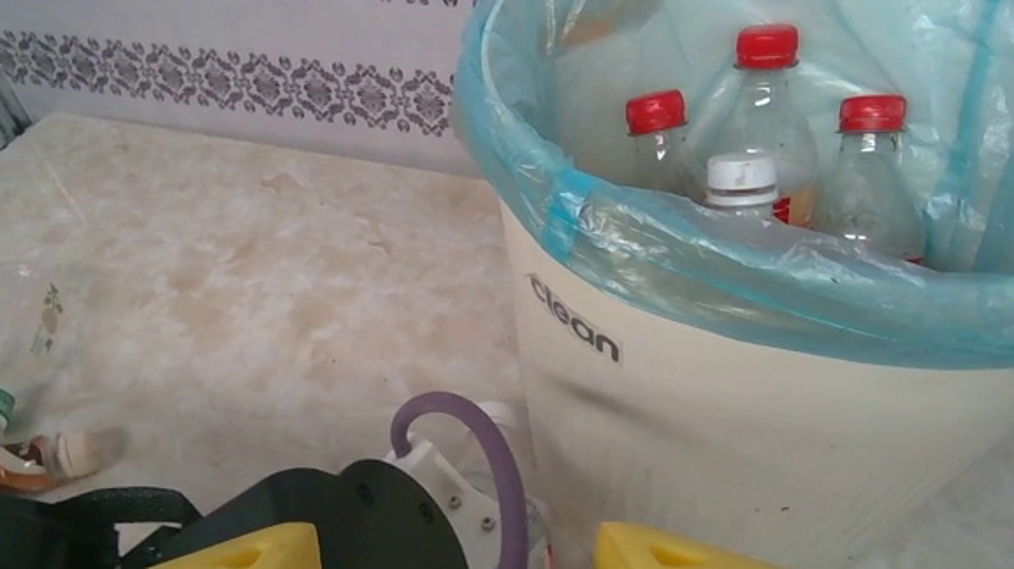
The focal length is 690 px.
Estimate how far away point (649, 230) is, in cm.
19.0
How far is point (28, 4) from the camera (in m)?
0.734
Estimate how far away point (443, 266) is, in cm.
60.9
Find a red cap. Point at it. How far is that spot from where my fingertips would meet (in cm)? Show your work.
Where the fingertips would meet: at (456, 556), depth ≈ 9.3 cm
Red cap: at (765, 46), depth ≈ 35.7 cm
Ahead = object depth − fingertip depth = 35.7 − 9.3 = 26.4 cm
Right of the fingertips ≈ 16.2 cm
Down from the fingertips ≈ -16.5 cm
Distance = √(ahead² + right² + down²) = √(26.4² + 16.2² + (-16.5)²) = 35.1 cm
